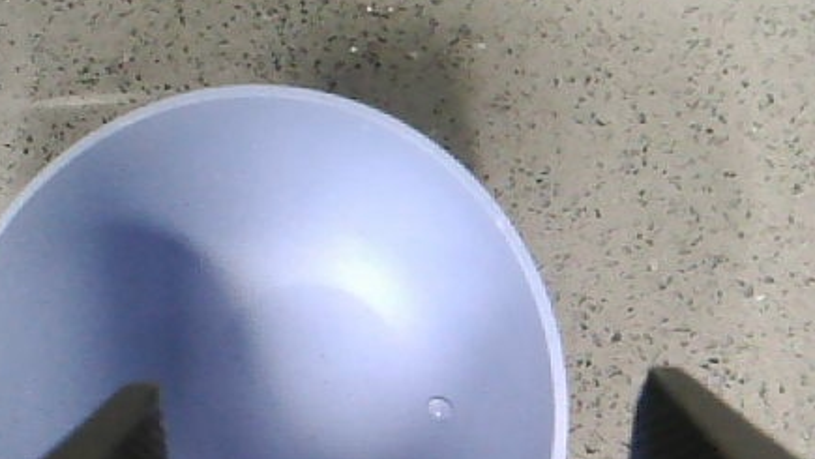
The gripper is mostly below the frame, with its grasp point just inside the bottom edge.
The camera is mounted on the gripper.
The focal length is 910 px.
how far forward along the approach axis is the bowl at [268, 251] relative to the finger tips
approximately 6 in
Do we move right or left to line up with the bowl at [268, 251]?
left
